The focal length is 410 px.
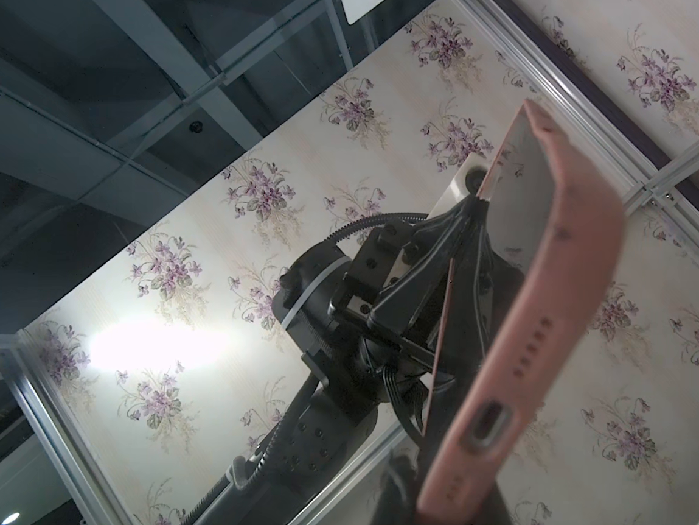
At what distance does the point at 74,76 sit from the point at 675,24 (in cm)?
305.4

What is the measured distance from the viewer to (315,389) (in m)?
0.320

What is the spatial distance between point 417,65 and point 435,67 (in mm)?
37

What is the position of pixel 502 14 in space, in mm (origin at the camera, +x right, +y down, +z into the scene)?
(305, -460, 748)

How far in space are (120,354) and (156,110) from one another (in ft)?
7.299

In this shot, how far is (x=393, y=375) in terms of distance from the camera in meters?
0.272

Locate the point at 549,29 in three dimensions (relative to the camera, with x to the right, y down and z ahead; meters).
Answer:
(0.396, -0.433, 0.732)

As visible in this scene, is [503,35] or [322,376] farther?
[503,35]

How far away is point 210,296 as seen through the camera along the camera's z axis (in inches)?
31.80

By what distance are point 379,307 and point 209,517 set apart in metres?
0.244

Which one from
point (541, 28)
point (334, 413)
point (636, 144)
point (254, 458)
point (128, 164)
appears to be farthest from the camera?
point (128, 164)

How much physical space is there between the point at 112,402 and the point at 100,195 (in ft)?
7.964

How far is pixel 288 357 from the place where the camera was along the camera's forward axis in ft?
2.493

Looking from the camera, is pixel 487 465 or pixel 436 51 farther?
pixel 436 51

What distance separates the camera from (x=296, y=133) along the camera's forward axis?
82.9 centimetres

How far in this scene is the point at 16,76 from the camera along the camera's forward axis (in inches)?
95.12

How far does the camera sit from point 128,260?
33.45 inches

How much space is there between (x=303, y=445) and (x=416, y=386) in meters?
0.095

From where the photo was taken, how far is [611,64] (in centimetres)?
64.8

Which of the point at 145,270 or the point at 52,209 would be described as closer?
the point at 145,270

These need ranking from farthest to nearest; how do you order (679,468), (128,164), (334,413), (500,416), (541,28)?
(128,164) → (541,28) → (679,468) → (334,413) → (500,416)

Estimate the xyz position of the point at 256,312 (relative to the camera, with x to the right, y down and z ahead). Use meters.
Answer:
(-0.154, 0.082, 0.786)

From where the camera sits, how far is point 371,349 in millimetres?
269
